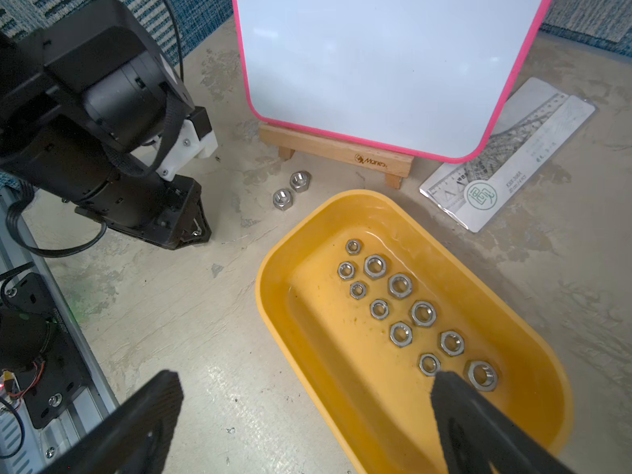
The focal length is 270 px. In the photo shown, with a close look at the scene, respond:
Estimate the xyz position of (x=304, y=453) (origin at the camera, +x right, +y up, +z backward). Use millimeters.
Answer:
(-12, -197, -264)

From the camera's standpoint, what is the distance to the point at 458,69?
241 millimetres

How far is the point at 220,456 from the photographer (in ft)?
0.89

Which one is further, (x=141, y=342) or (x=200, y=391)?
(x=141, y=342)

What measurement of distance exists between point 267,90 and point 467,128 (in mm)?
227

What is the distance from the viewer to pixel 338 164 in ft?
1.25

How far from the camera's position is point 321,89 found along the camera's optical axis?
0.996ft

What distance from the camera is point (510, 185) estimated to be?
0.32m

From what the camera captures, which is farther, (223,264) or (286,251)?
(223,264)

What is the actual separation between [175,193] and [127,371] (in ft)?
0.73

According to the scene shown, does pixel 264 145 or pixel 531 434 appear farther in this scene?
pixel 264 145

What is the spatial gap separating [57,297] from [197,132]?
0.32 meters

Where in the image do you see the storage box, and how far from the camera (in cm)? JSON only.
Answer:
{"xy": [268, 289], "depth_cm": 27.9}

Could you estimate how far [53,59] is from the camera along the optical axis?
141 mm

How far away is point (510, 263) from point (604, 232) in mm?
97

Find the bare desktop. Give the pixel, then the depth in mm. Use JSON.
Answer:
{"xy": [197, 330], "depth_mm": 324}

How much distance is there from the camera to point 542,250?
0.30m

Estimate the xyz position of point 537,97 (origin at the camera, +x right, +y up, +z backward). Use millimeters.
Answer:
(282, 165, -354)

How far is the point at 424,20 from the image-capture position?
0.762ft
